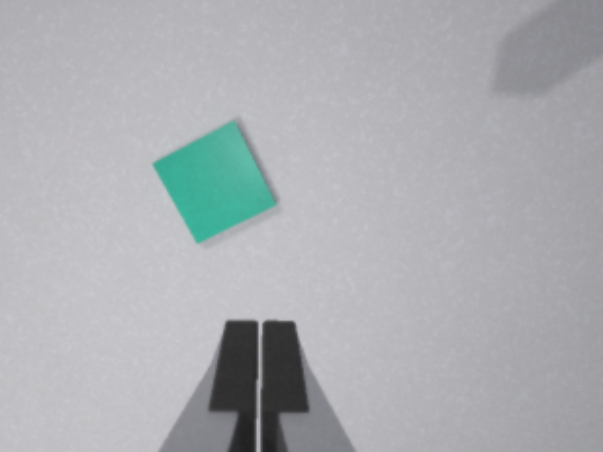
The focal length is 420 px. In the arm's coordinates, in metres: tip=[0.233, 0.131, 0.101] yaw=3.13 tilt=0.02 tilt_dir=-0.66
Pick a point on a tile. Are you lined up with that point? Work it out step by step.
Tile: at (214, 182)
Going straight down, the gripper lands at: (265, 251)
Gap right in the image ≈ -0.027 m
Gap up in the image ≈ 0.038 m
Image right, in the arm's axes = (cos(yaw), sin(yaw)) = (cos(3.13), sin(3.13)) = (-1.000, 0.012)
Image up, in the arm's axes = (-sin(yaw), cos(yaw)) = (-0.012, -1.000)
Move = gap right × image right + gap up × image up = -0.027 × (-1.000, 0.012) + 0.038 × (-0.012, -1.000) = (0.027, -0.038) m
Target = tip + move = (0.233, 0.131) + (0.027, -0.038) = (0.260, 0.093) m
Length of the move = √(0.027² + (-0.038)²) = 0.047 m
Lined up (within 0.02 m)? 0.047 ≥ 0.02, so no
